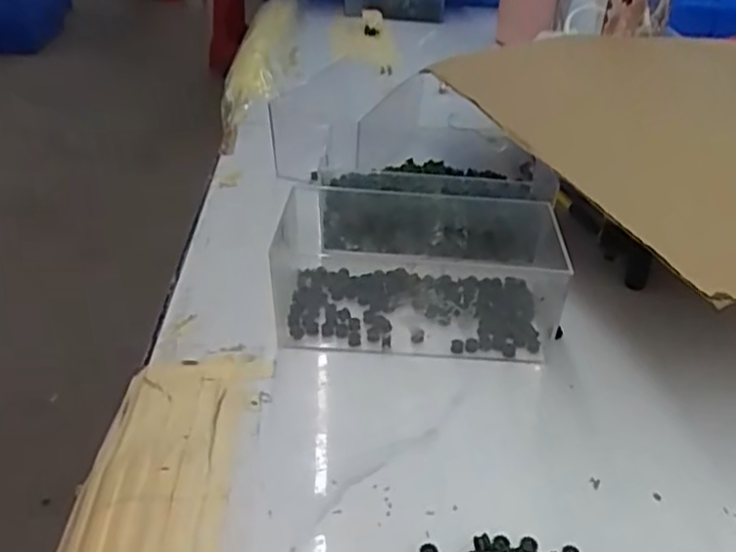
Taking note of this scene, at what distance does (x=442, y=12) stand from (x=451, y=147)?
0.518m

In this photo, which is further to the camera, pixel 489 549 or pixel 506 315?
pixel 506 315

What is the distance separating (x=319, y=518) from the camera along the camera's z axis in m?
0.331

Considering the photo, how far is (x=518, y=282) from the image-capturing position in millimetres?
489

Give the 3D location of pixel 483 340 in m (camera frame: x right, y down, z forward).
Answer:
(0.075, 0.042, 0.436)

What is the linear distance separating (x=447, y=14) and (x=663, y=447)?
3.195ft

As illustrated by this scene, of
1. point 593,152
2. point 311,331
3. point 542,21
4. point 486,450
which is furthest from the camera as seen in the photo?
point 542,21

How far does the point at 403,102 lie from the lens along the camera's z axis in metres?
0.663

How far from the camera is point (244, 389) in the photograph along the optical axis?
0.399 metres

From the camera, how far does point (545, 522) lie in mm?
323

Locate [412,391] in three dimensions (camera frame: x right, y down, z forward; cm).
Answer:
(2.6, 6.9, 40.2)

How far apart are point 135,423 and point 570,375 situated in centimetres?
25.5

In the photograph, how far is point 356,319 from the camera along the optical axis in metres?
0.448

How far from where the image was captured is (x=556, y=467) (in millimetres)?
355

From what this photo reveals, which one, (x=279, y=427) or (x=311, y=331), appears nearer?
(x=279, y=427)

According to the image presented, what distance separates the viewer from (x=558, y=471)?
0.352 meters

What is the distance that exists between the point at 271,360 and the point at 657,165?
455 mm

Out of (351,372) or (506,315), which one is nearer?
(351,372)

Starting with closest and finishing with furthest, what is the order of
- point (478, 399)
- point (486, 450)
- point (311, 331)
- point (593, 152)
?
point (486, 450)
point (478, 399)
point (311, 331)
point (593, 152)

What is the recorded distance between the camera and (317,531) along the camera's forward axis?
325 millimetres

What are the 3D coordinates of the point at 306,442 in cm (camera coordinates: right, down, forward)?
(-3.3, 9.0, 37.1)

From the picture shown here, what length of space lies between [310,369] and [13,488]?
132.0 cm

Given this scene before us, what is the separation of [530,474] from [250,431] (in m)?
0.153
